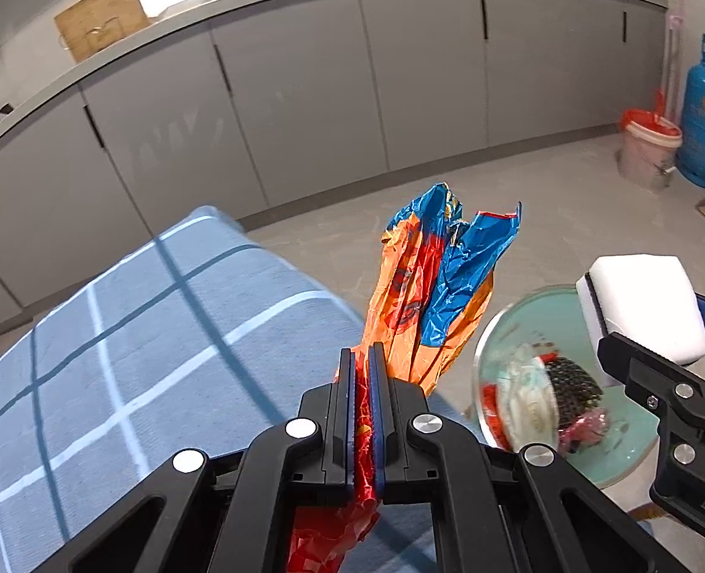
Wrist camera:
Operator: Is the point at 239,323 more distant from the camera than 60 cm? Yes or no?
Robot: no
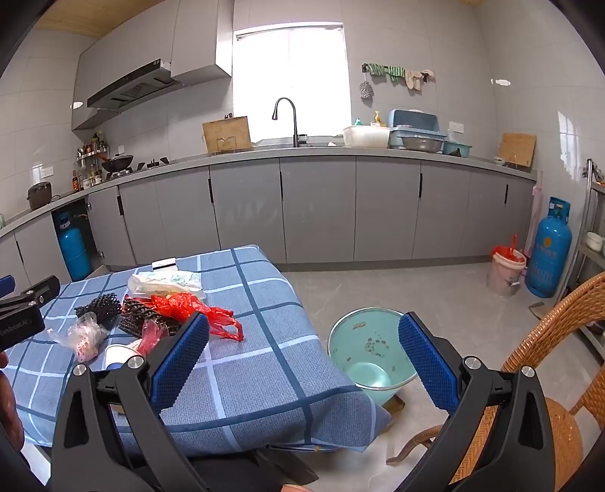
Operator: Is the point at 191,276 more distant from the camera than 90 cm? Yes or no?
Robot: no
